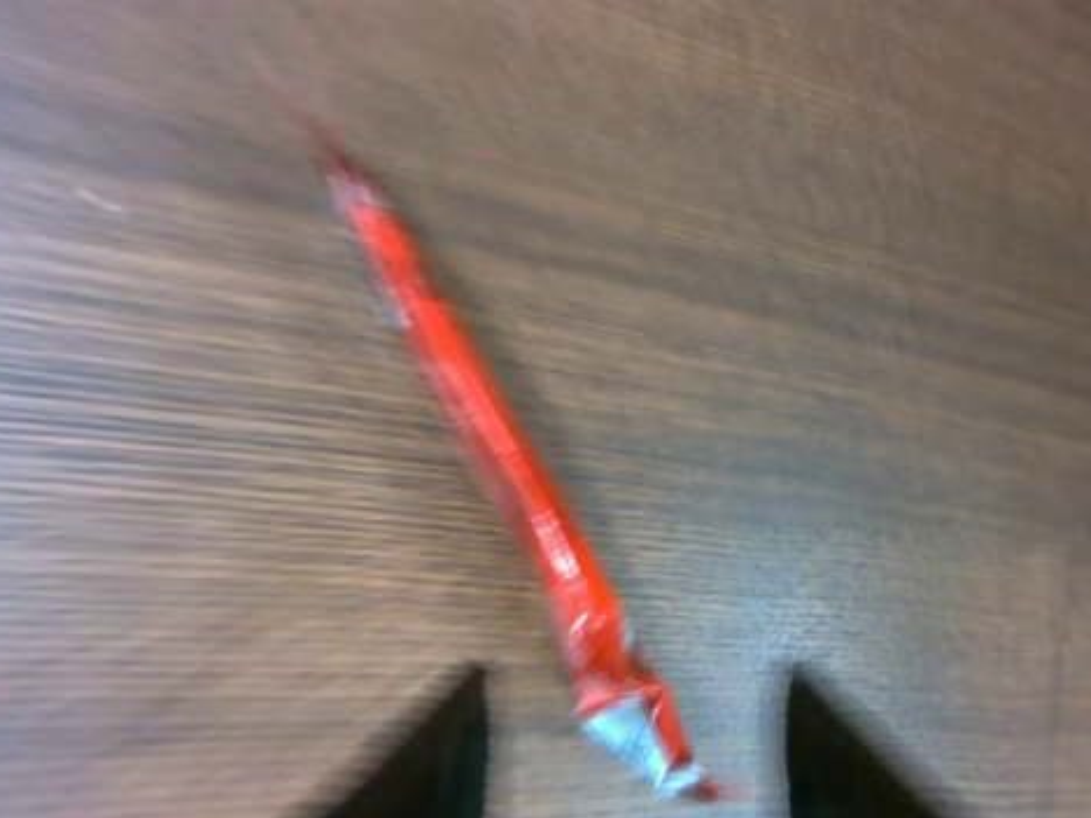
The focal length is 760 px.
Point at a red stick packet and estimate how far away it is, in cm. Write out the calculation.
Position in the image: (625, 702)
Edge pixels: (323, 149), (671, 795)
Span in the image = √((671 - 323)² + (795 - 149)²) = 734 px
True span ≈ 15.8 cm
Depth = focal length · true span / span in the image = 760 · 15.8 / 734 = 16.4 cm
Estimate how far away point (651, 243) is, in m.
0.179
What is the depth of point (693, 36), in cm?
18.8
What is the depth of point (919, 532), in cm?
20.4
